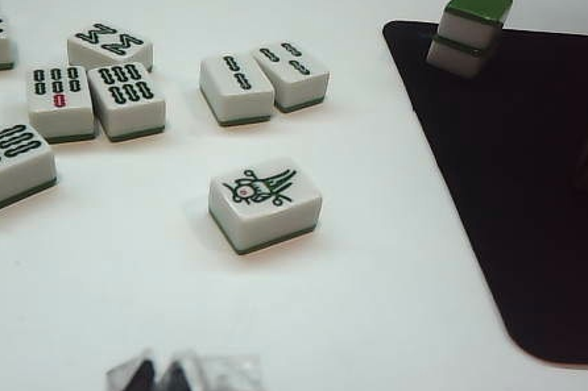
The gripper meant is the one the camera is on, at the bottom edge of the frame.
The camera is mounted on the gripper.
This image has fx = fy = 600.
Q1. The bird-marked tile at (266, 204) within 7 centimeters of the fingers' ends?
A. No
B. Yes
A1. A

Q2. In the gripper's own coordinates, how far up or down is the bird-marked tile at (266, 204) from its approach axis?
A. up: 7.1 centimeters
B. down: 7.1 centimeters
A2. B

